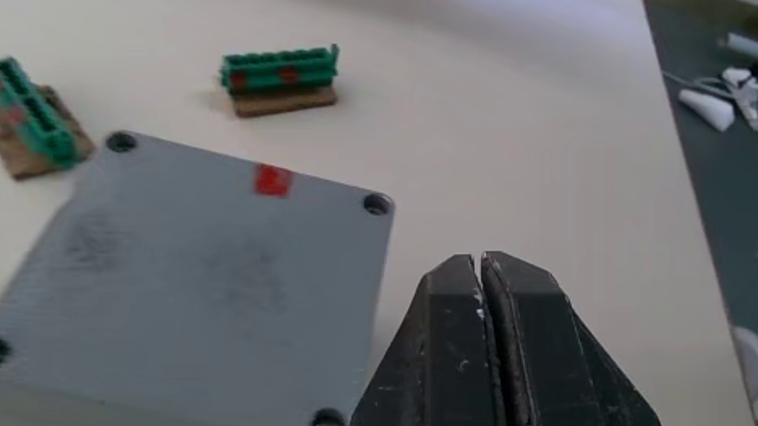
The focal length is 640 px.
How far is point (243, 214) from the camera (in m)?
0.141
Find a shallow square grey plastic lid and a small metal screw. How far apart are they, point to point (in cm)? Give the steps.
Shallow square grey plastic lid: at (180, 293), depth ≈ 12.4 cm
Small metal screw: at (122, 143), depth ≈ 14.8 cm
Offset across the image ≈ 4.0 cm
Depth offset = 14.8 − 12.4 = 2.4 cm
Distance = √(offset across the image² + depth offset²) = √(4.0² + 2.4²) = 4.7 cm
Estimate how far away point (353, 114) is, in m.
0.248
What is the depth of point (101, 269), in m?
0.124
